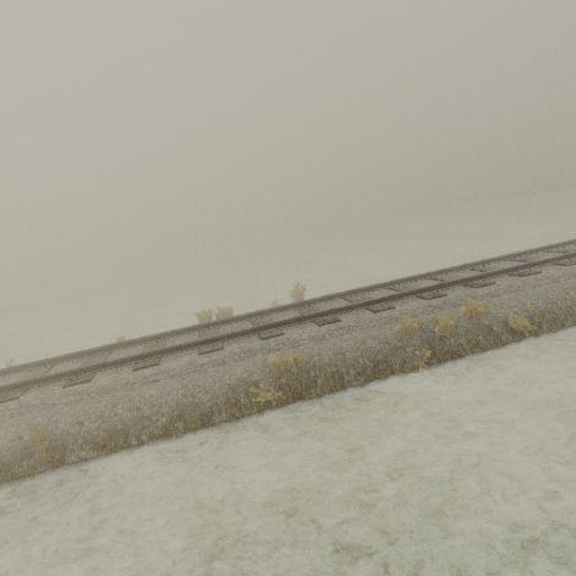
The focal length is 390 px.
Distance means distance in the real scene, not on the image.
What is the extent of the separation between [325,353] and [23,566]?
18.3ft

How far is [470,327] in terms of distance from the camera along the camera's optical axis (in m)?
8.40

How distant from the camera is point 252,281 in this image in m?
26.4

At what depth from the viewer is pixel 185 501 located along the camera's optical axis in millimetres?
6222

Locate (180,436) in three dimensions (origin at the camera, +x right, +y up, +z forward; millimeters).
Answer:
(-1890, -2561, 7010)

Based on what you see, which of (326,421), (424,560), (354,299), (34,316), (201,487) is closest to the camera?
(424,560)

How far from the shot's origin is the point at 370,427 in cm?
723

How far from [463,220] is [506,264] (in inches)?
1257

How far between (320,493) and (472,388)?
378 cm

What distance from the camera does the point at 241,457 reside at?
689 centimetres

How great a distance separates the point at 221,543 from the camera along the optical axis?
5.32 meters

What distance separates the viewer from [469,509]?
5.20 m

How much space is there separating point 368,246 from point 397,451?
28.5 metres

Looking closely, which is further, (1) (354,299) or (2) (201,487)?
(1) (354,299)

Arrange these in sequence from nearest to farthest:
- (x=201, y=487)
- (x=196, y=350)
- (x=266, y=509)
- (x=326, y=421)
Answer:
(x=266, y=509), (x=201, y=487), (x=326, y=421), (x=196, y=350)

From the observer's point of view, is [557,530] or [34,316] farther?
[34,316]

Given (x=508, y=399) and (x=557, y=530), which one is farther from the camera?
(x=508, y=399)

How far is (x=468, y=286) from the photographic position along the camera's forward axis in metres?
10.4

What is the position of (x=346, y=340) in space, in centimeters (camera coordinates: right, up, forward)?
(124, -108, 846)

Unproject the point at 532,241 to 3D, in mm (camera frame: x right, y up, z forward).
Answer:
(14127, 2803, 22855)

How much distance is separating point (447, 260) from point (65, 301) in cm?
2795
